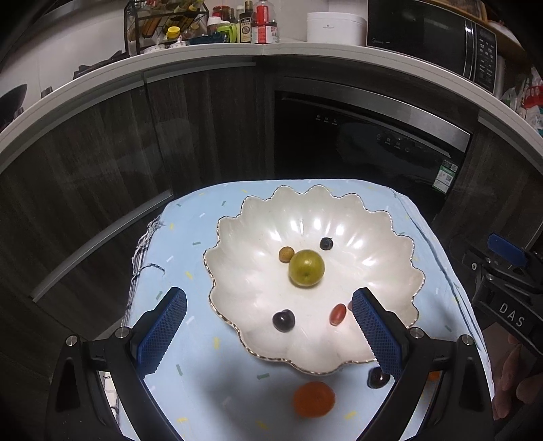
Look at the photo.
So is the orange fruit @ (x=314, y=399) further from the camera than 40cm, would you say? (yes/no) no
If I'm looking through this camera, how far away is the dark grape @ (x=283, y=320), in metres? Estimated at 0.222m.
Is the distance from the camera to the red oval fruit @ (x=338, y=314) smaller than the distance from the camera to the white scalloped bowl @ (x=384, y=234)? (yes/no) yes
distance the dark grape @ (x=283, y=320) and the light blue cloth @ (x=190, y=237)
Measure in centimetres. Approximately 21.8cm.
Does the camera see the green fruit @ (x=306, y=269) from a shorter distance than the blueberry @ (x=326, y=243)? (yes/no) yes
